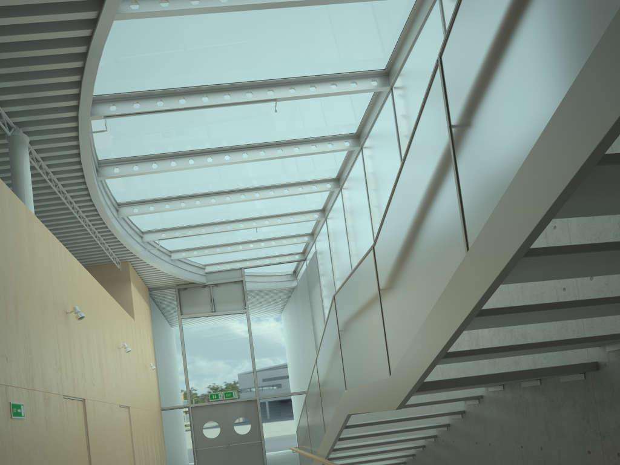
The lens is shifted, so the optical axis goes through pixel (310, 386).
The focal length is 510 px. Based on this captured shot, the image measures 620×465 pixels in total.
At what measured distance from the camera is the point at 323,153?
8.97 meters

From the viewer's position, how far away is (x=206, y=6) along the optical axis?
5231mm

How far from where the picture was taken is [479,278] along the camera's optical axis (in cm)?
234

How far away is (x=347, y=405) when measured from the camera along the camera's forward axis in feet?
17.2

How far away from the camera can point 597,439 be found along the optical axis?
394 cm

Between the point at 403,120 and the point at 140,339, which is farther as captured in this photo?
the point at 140,339

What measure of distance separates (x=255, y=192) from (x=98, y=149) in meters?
3.34

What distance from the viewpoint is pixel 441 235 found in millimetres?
2714

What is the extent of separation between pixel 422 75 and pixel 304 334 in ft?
31.7

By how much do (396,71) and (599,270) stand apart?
5783 mm

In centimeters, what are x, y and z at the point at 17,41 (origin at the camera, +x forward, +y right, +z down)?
(497, -283, -333)

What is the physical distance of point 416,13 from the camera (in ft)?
20.4

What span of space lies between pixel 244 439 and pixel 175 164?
8303mm

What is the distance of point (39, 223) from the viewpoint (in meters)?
6.03

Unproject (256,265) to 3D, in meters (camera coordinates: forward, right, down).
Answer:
(15.50, -1.61, -3.64)

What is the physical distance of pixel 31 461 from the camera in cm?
501

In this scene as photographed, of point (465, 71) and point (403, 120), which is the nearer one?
point (465, 71)

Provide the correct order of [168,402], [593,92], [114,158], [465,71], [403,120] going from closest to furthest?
1. [593,92]
2. [465,71]
3. [403,120]
4. [114,158]
5. [168,402]

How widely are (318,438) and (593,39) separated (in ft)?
20.2

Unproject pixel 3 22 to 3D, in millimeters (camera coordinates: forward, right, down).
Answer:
(4603, -2739, -3260)

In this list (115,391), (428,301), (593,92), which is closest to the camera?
(593,92)

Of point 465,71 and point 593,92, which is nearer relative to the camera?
point 593,92

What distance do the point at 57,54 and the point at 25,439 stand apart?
3.82 m
